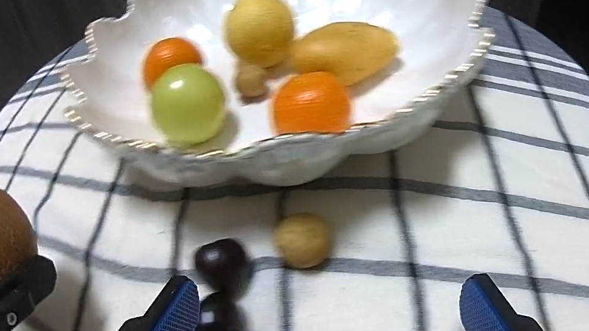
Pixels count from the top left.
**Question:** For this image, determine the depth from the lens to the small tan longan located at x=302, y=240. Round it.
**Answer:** 17 centimetres

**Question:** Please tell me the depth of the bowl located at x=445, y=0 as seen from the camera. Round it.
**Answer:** 24 centimetres

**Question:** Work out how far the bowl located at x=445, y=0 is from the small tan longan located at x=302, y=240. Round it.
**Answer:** 20 centimetres

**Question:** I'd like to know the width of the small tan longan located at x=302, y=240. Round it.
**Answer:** 3 centimetres

